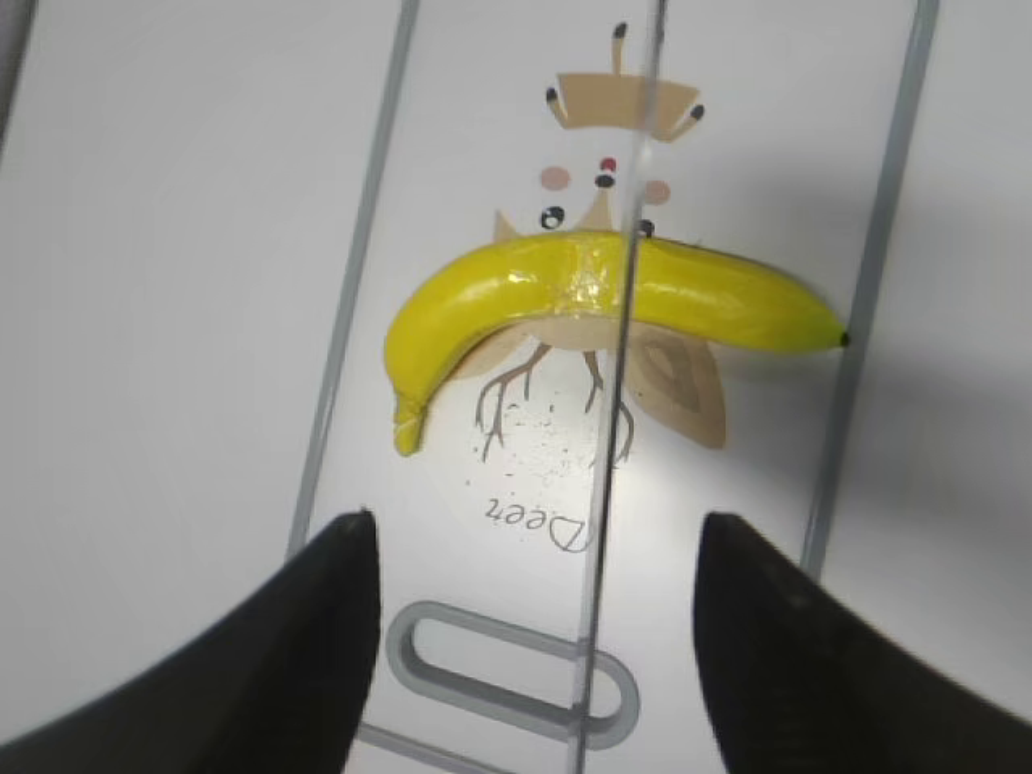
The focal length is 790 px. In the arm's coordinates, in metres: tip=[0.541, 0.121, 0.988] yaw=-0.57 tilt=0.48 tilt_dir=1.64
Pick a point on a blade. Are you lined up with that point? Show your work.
Blade: at (608, 447)
Going straight down, the gripper lands at: (681, 455)
Error right in the picture ≈ -0.029 m
Error up in the picture ≈ 0.003 m
Picture right, in the arm's axes = (cos(yaw), sin(yaw)) = (cos(-0.57), sin(-0.57)) = (0.842, -0.540)
Picture up, in the arm's axes = (-sin(yaw), cos(yaw)) = (0.540, 0.842)
Move = error right × picture right + error up × picture up = -0.029 × (0.842, -0.540) + 0.003 × (0.540, 0.842) = (-0.023, 0.018) m
Goal = tip + move = (0.541, 0.121) + (-0.023, 0.018) = (0.518, 0.139) m
Distance to move = √((-0.023)² + 0.018²) = 0.029 m
Lined up (within 0.02 m)? 0.029 ≥ 0.02, so no
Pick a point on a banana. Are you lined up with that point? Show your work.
Banana: at (486, 297)
Going straight down, the gripper lands at: (681, 455)
Error right in the picture ≈ -0.072 m
Error up in the picture ≈ 0.062 m
Picture right, in the arm's axes = (cos(yaw), sin(yaw)) = (cos(-0.57), sin(-0.57)) = (0.842, -0.540)
Picture up, in the arm's axes = (-sin(yaw), cos(yaw)) = (0.540, 0.842)
Move = error right × picture right + error up × picture up = -0.072 × (0.842, -0.540) + 0.062 × (0.540, 0.842) = (-0.027, 0.091) m
Goal = tip + move = (0.541, 0.121) + (-0.027, 0.091) = (0.514, 0.212) m
Distance to move = √((-0.027)² + 0.091²) = 0.095 m
Lined up (within 0.02 m)? 0.095 ≥ 0.02, so no
